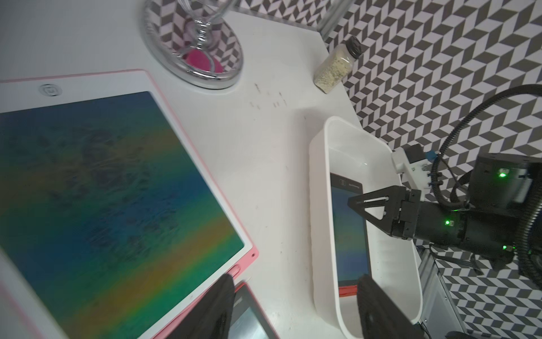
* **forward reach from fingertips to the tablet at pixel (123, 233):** 9.1 centimetres
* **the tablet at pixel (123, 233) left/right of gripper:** Left
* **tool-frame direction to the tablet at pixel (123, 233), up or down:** Down
